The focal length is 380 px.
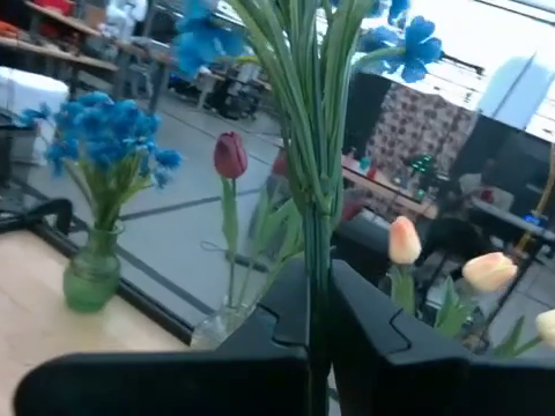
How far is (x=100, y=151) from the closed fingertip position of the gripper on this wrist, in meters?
0.41

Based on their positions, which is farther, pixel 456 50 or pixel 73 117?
pixel 456 50

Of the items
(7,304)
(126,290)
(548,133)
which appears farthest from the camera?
(548,133)

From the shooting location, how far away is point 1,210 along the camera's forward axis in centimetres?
64.2

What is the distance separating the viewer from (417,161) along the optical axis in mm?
2882

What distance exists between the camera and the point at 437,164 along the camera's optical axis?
281.2 cm

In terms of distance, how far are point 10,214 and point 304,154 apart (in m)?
0.71

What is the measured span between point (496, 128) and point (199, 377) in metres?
3.04

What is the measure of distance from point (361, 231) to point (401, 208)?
13.65 inches

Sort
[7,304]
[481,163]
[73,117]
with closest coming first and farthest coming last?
[73,117], [7,304], [481,163]

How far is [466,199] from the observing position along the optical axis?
8.704ft

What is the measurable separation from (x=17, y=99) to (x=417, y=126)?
9.277ft

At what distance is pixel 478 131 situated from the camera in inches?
104.97

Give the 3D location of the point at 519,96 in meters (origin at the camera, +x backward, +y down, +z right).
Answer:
(-2.895, -0.889, 1.931)

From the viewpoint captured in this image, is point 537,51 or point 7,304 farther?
point 537,51

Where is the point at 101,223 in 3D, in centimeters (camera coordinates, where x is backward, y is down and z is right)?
(-49.7, 2.1, -23.3)

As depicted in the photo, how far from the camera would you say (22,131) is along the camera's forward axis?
2073 millimetres

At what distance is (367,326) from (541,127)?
359.5 cm

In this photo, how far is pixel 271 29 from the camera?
0.09 m

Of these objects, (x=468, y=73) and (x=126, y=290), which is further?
(x=468, y=73)

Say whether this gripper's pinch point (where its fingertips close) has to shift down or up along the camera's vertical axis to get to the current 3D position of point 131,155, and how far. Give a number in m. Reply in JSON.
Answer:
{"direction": "up", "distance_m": 0.082}

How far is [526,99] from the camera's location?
2888 millimetres

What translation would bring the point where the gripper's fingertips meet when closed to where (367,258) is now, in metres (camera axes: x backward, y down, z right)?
(-2.301, 0.308, 0.571)

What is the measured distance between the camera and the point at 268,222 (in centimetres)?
46.2

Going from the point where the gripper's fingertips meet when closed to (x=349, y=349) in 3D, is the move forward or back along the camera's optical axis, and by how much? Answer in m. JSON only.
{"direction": "back", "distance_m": 0.033}

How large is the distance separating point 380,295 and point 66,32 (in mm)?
4240

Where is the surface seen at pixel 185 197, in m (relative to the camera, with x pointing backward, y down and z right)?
(-3.275, -0.095, -0.798)
